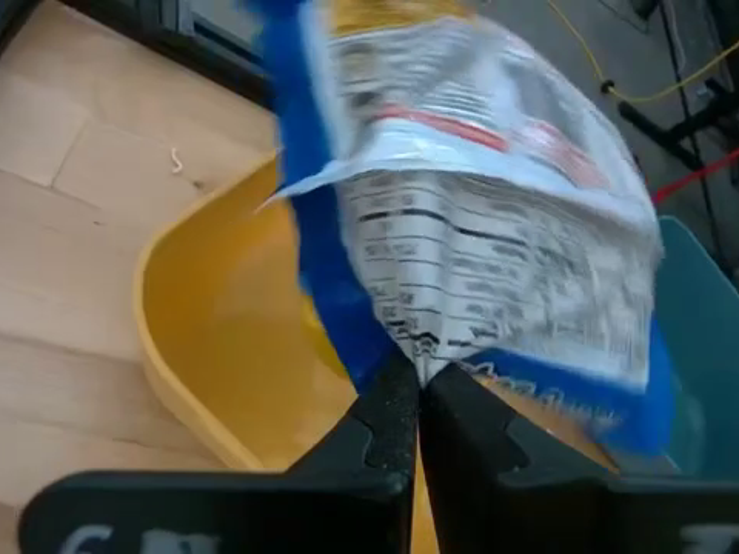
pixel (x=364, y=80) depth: 11.3 cm
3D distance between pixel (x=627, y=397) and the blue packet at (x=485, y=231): 5.4 cm
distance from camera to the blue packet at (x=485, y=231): 10.7 cm
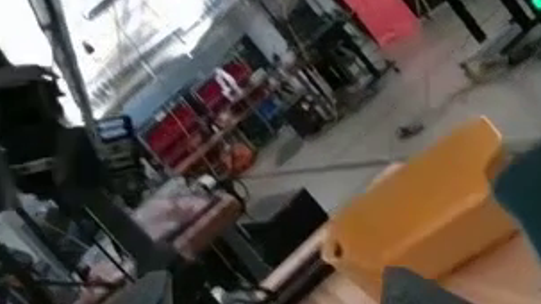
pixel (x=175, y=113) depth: 509.3 cm
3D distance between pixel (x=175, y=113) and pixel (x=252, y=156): 78.1 cm
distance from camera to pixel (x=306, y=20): 526.6 cm
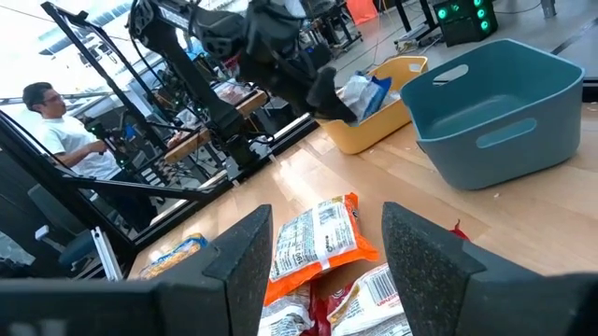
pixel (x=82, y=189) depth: 68.0 cm
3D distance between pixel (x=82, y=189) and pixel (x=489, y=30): 364.2 cm
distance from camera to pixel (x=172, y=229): 74.5 cm
